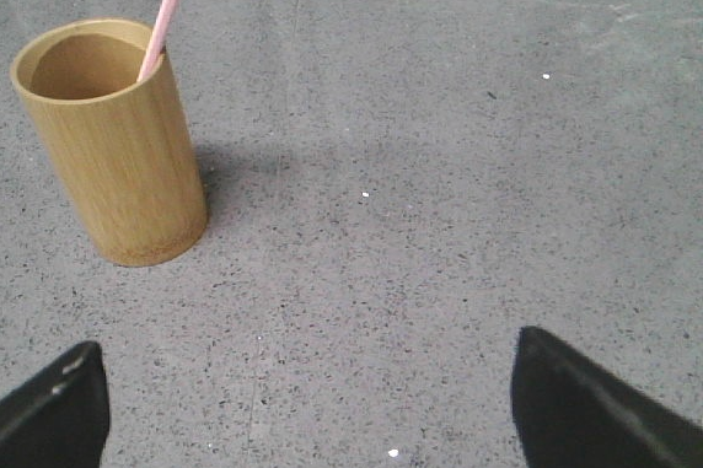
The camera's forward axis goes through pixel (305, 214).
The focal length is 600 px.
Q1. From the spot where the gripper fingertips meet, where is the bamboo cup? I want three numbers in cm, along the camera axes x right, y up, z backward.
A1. (-9.9, 7.1, -18.9)

